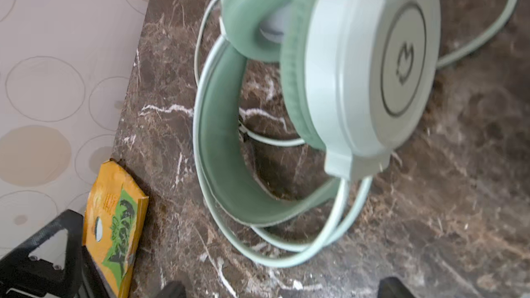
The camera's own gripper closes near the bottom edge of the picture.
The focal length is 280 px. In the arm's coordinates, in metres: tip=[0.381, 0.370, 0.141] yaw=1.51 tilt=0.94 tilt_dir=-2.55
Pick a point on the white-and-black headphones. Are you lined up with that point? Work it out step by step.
White-and-black headphones: at (332, 6)
Spot straight below the gripper: (393, 248)
Gap right in the picture ~ 0.017 m, after correcting for the viewing angle (in raw pixels, the point is left of the landing spot)
Gap up in the picture ~ 0.103 m
Picture right, in the arm's axes = (cos(yaw), sin(yaw)) = (cos(1.51), sin(1.51)) = (0.061, 0.998)
Picture up, in the arm's axes = (-sin(yaw), cos(yaw)) = (-0.998, 0.061)
Move = gap right * picture right + gap up * picture up = 0.017 * (0.061, 0.998) + 0.103 * (-0.998, 0.061) = (-0.102, 0.023) m
New position = tip + move = (0.381, 0.370) + (-0.102, 0.023) = (0.279, 0.393) m
Distance to move = sqrt((-0.102)**2 + 0.023**2) = 0.105 m
Lined up (within 0.02 m)? 0.105 >= 0.02, so no
